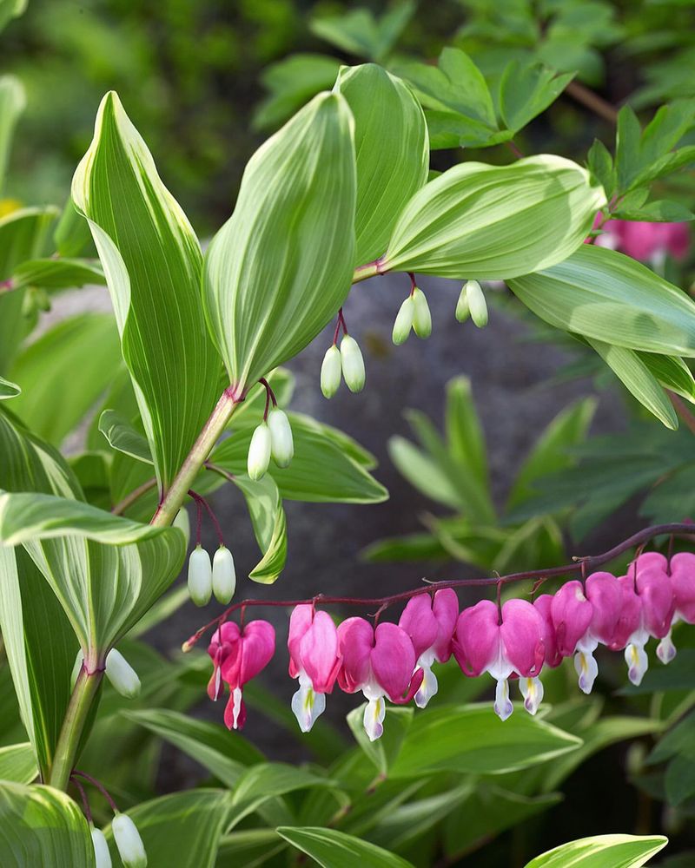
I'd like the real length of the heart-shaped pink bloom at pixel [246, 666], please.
0.032 meters.
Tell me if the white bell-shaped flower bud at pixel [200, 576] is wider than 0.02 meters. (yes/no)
No.
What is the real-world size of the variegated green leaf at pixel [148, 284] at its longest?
0.109 meters.
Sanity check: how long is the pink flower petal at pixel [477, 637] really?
0.022 meters.
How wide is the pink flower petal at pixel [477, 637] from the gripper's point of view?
0.012 meters.
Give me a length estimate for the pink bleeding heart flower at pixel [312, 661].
0.035 meters.
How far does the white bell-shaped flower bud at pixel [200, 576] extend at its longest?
0.017 meters.
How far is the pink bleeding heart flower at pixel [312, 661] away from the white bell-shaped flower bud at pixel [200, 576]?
0.039 meters.
